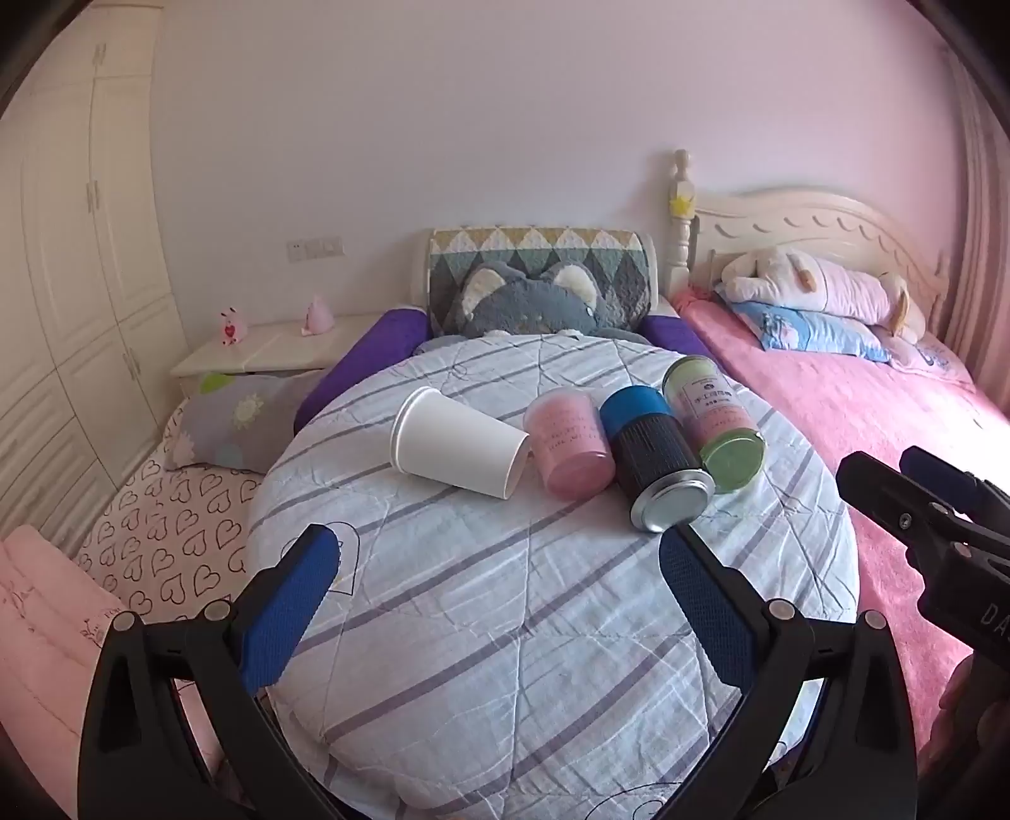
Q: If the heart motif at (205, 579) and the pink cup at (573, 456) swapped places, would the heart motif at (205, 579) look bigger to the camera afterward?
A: Yes
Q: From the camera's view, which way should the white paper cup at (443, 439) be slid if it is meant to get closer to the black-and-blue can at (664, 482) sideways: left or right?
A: Right
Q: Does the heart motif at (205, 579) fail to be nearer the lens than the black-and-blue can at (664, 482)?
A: Yes
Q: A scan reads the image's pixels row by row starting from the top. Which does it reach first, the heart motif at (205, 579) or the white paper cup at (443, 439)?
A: The white paper cup
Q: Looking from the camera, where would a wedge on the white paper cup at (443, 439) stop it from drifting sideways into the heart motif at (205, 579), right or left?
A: Left
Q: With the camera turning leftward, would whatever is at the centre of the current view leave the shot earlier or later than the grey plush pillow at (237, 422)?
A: Earlier
